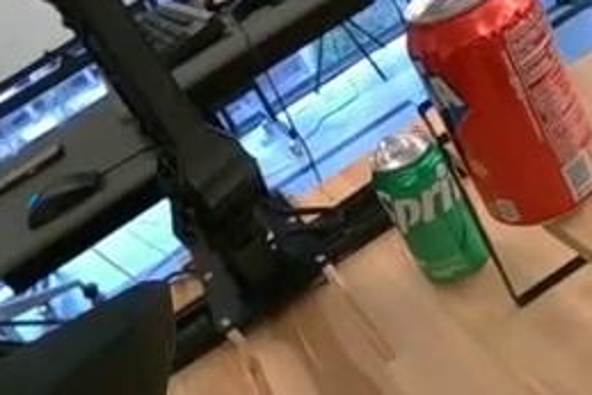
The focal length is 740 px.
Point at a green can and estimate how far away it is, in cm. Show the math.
Pixel: (417, 188)
Edges: (392, 138), (461, 277)
Size in the image = √((461 - 392)² + (277 - 138)²) = 155 px
Physical size ≈ 12.9 cm
Distance from the camera = focal length × physical size / size in the image = 740 × 12.9 / 155 = 61.6 cm
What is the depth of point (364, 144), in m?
2.942
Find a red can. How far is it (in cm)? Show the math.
Pixel: (483, 39)
Edges: (449, 124), (564, 67)
Size in the image = √((564 - 449)² + (124 - 67)²) = 128 px
Physical size ≈ 5.8 cm
Distance from the camera = focal length × physical size / size in the image = 740 × 5.8 / 128 = 33.5 cm
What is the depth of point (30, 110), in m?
3.066
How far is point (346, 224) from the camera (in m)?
0.761
